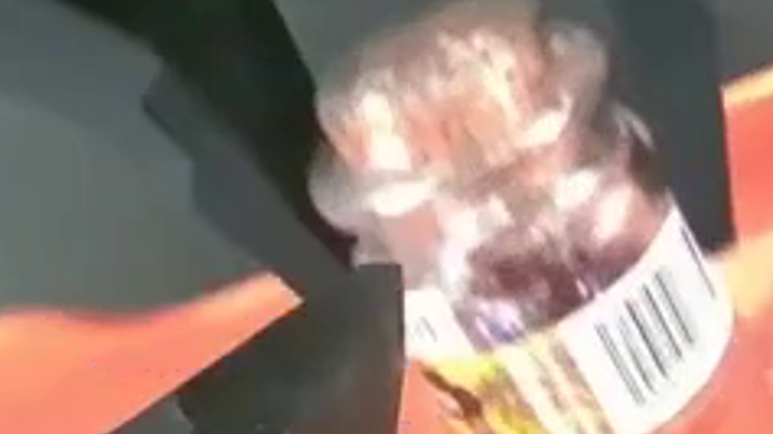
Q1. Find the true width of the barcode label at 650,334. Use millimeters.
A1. 20 mm.

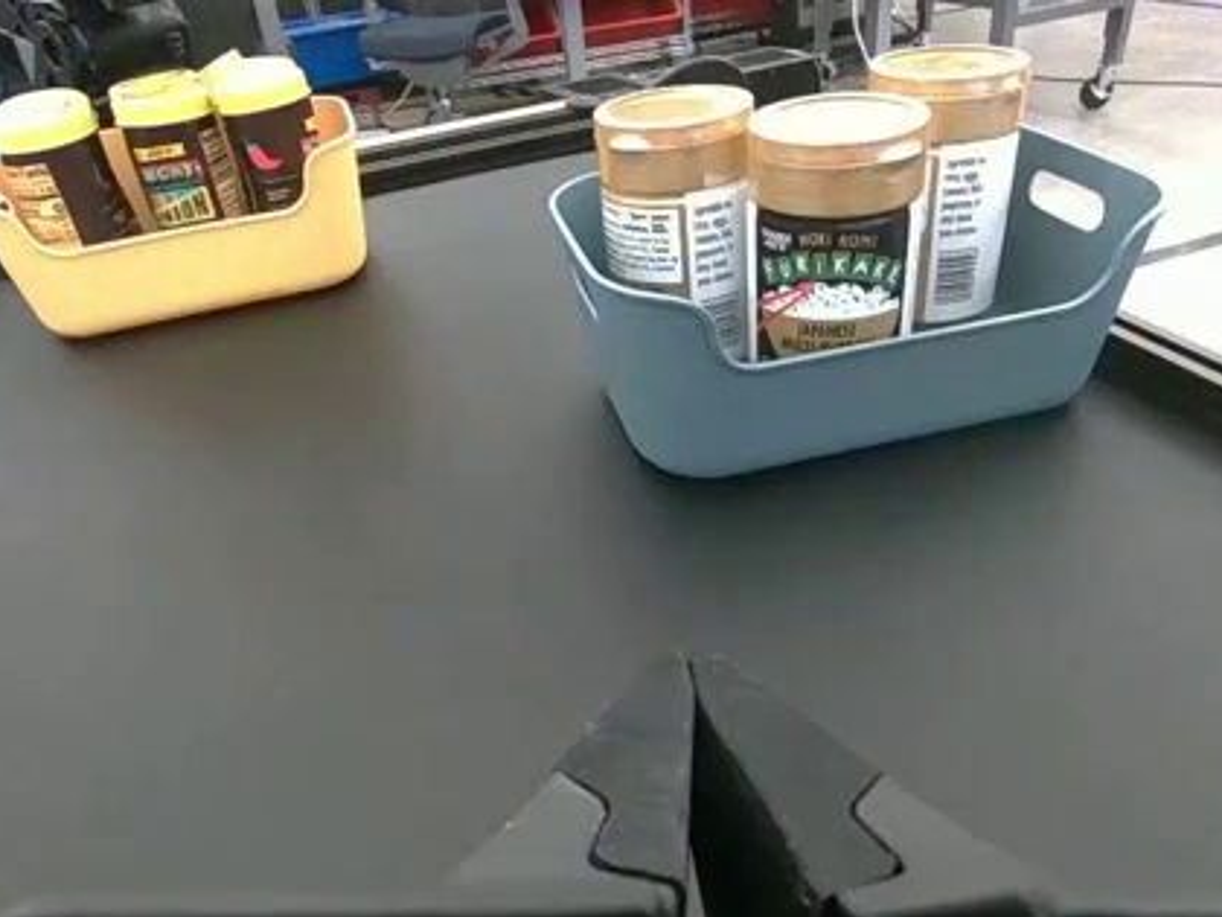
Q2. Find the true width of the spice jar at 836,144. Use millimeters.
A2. 54 mm.

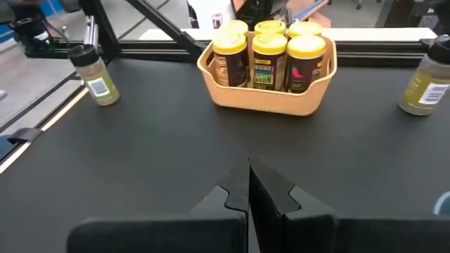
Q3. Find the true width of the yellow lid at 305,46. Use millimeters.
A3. 47 mm.

